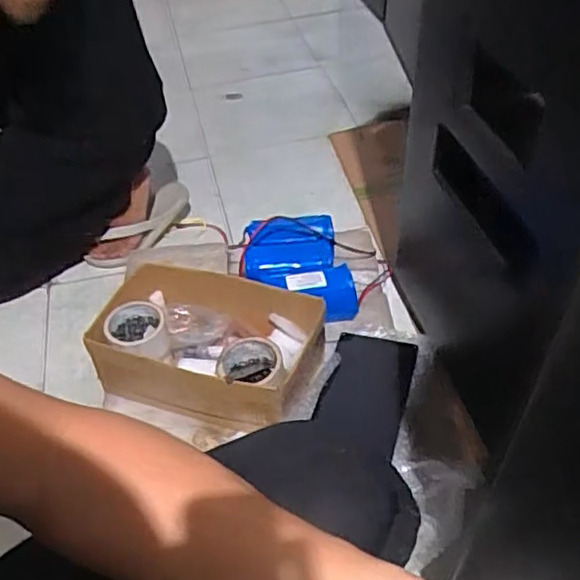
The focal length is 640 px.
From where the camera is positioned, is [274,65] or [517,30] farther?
[274,65]

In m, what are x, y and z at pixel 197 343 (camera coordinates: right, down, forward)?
(-0.142, 0.082, 0.968)

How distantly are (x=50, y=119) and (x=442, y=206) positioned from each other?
2.485ft

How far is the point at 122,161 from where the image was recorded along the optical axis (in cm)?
127.1

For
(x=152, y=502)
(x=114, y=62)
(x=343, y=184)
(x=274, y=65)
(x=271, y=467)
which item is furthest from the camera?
(x=274, y=65)

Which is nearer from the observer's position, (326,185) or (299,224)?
(299,224)

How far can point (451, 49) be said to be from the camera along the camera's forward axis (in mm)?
899

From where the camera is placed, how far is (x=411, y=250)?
1.275 m

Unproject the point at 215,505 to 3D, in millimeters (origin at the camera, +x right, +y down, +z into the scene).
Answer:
(-40, 115, 332)

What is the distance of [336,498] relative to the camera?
0.420 metres

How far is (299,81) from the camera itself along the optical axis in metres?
1.911

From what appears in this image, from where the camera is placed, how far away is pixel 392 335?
99.2 cm

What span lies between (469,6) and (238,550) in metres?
0.737

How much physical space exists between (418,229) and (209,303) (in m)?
0.460

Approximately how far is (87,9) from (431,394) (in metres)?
0.780

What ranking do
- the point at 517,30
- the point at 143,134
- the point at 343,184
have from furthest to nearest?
the point at 343,184 > the point at 143,134 > the point at 517,30

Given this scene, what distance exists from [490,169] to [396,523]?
63.2 cm

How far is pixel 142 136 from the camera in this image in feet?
3.951

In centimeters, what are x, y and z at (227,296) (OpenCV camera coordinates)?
(-9.5, 1.0, 97.0)

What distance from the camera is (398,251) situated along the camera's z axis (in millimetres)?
1284

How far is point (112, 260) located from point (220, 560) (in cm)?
108.3

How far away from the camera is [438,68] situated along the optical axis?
936mm

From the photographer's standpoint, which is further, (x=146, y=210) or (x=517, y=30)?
(x=146, y=210)
